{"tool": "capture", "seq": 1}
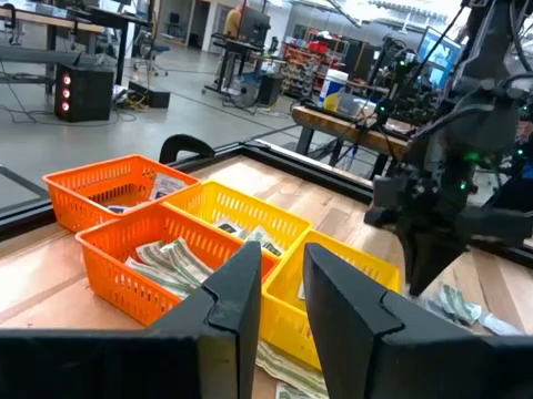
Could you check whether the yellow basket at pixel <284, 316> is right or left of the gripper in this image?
Right.
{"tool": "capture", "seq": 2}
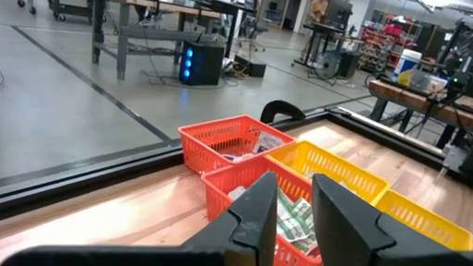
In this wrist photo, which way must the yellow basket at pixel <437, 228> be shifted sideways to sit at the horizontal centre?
Left.
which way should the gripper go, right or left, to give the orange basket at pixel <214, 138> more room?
Right.
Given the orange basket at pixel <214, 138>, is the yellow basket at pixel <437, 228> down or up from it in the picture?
Down.
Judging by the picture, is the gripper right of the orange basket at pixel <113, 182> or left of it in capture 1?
Right.
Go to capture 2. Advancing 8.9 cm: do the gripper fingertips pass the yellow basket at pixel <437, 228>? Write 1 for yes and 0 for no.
0
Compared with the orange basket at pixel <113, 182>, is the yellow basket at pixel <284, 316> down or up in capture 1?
Down.
